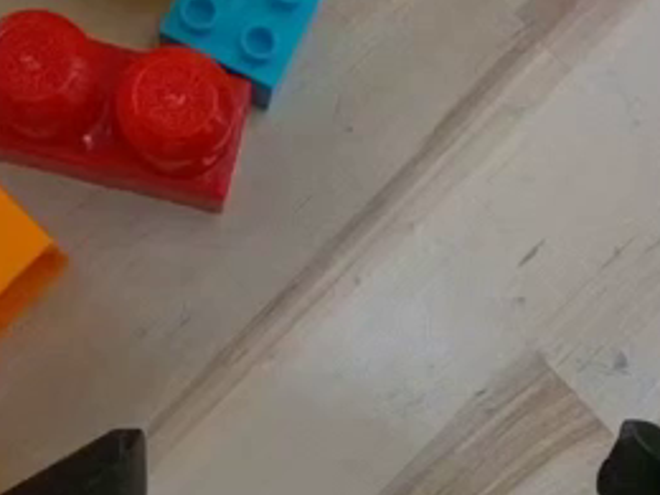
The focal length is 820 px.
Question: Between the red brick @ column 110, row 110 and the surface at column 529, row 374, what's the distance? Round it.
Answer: roughly 0.13 metres

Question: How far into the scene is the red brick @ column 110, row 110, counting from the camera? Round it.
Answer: roughly 0.19 metres

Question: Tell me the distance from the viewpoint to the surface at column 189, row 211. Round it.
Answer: roughly 0.22 metres

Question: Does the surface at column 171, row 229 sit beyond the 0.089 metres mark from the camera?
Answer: yes

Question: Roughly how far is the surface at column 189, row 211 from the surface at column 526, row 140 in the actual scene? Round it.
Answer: roughly 0.10 metres

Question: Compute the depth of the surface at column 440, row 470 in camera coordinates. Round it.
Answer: roughly 0.22 metres

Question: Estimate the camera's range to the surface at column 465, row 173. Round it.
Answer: roughly 0.23 metres

